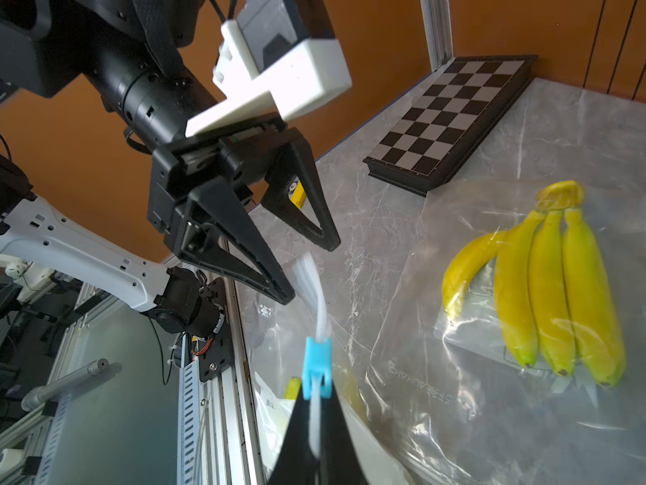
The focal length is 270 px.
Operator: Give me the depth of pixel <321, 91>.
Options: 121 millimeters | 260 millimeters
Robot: 121 millimeters
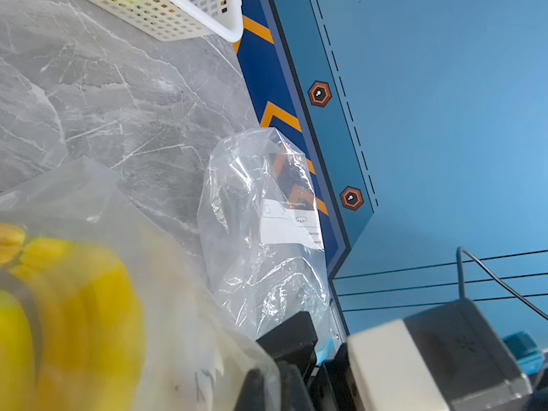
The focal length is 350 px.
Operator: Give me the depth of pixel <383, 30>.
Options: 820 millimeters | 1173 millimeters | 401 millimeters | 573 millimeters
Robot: 573 millimeters
